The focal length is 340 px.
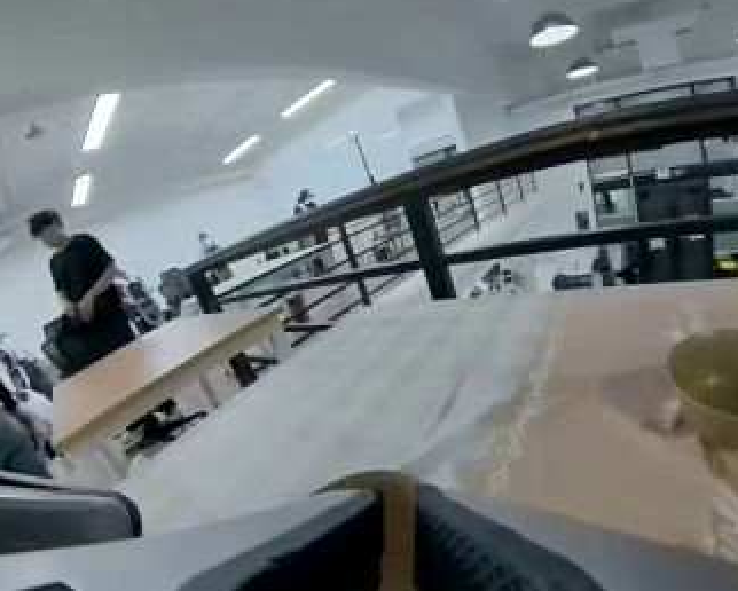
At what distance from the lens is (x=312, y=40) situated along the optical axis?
248.8 cm

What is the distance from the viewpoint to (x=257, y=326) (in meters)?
1.161

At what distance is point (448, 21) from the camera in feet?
10.928

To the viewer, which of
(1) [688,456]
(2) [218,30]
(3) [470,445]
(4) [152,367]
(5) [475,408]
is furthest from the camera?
(2) [218,30]

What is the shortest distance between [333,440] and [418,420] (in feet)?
0.309

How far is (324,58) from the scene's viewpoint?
2.642m

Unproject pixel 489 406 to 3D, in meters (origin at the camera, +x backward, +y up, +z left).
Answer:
(-0.317, -0.109, -0.118)

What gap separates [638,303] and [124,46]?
8.467 ft

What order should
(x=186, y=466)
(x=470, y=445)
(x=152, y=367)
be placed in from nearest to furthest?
(x=470, y=445)
(x=186, y=466)
(x=152, y=367)

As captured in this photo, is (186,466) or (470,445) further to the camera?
(186,466)

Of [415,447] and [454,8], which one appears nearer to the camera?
[415,447]

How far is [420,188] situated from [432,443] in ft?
2.188

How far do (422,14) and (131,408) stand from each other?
13.629ft

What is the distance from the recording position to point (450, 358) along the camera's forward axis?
17.04 inches

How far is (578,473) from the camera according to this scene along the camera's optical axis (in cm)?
20.7

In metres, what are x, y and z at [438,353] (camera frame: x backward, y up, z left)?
(-0.458, -0.079, -0.095)

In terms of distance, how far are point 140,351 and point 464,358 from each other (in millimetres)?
1502

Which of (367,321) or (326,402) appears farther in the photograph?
(367,321)

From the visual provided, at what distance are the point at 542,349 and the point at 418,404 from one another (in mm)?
162

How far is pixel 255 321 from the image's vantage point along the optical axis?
115.8 centimetres

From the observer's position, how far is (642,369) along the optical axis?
27.3cm

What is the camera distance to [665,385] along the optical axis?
0.792ft

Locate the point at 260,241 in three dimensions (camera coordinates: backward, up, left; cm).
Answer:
(-130.2, 20.8, 41.8)
